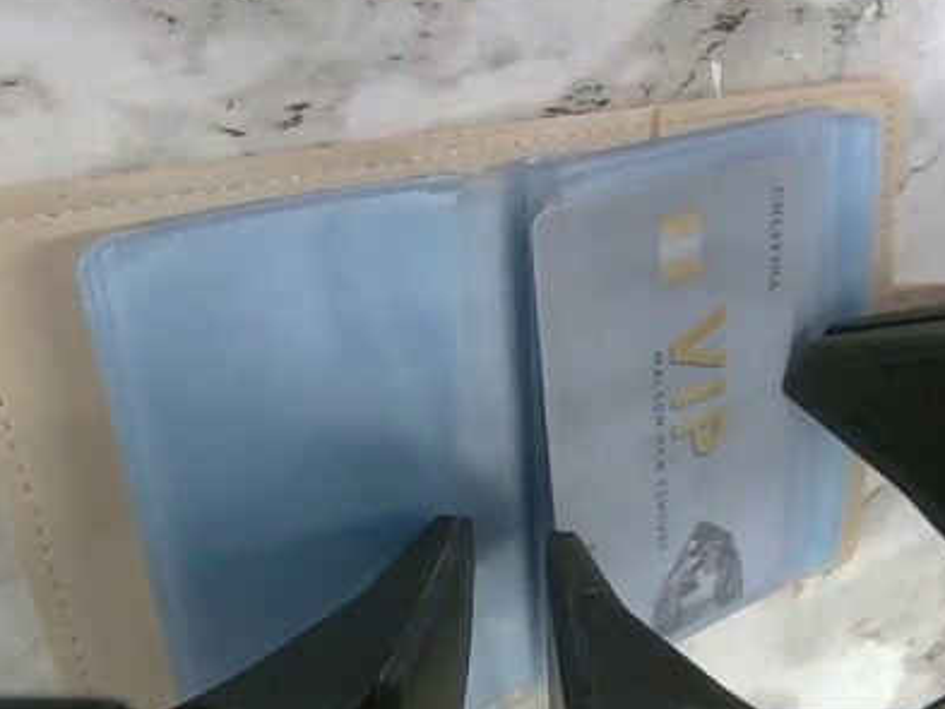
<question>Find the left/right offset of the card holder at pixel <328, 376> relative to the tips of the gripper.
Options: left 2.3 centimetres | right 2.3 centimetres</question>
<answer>left 2.3 centimetres</answer>
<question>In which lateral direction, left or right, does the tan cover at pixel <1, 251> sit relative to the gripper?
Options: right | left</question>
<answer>left</answer>
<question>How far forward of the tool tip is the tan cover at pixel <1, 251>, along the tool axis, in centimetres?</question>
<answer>0.7 centimetres</answer>
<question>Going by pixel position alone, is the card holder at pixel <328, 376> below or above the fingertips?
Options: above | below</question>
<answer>above</answer>
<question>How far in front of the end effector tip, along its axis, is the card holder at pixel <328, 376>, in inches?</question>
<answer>0.3 inches</answer>
